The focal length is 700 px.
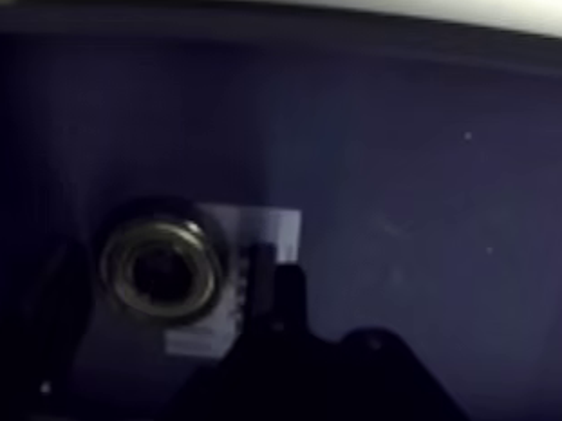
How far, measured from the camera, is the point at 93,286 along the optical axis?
19.1 centimetres

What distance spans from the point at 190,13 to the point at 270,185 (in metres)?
0.049

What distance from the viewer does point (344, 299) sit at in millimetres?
193

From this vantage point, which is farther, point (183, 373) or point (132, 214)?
point (183, 373)

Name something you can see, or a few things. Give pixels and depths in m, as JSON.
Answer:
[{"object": "bearing", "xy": [165, 262], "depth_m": 0.180}, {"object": "dark blue tray", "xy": [506, 205], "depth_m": 0.180}]

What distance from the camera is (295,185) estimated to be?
0.178m

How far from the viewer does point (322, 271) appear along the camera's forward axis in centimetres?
18.8

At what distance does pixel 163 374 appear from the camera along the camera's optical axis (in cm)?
20.5

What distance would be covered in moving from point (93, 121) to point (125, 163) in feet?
0.045

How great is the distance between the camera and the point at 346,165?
0.575 feet

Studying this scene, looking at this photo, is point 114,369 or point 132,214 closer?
point 132,214

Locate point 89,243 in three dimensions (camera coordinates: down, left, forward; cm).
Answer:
(0.9, 5.3, 18.5)

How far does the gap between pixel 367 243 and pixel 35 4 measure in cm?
10.8

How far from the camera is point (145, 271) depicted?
7.07 inches

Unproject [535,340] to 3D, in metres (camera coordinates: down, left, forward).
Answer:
(0.040, -0.078, 0.199)

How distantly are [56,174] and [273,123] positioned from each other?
5.9cm

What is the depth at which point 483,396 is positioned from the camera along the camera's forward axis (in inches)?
8.20
